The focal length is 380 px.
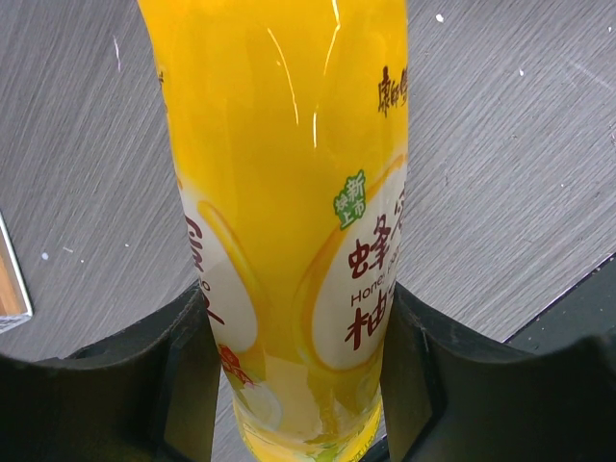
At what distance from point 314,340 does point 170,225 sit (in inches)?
10.58

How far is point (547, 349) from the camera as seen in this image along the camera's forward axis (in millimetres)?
275

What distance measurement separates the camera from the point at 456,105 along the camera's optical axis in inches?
9.73

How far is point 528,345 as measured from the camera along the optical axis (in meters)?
0.28

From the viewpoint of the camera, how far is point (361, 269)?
76 mm

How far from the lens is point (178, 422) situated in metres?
0.09

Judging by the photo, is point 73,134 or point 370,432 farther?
point 73,134

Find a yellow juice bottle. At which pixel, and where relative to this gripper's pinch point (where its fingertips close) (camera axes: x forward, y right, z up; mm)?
(289, 192), offset (-86, 0, 25)

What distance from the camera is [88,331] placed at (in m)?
0.38

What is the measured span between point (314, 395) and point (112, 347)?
50 millimetres

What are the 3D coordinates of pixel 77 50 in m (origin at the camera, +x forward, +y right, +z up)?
(0.299, -0.186, 0.146)

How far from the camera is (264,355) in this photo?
8.8cm

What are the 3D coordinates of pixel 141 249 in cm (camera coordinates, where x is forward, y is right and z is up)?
(33.6, -14.9, -1.5)

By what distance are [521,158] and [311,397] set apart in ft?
0.73

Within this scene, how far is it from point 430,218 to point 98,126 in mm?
277

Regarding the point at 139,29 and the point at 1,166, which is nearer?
the point at 139,29

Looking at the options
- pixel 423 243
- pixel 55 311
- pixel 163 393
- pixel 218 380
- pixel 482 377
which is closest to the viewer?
pixel 482 377

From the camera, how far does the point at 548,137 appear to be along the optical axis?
0.787ft
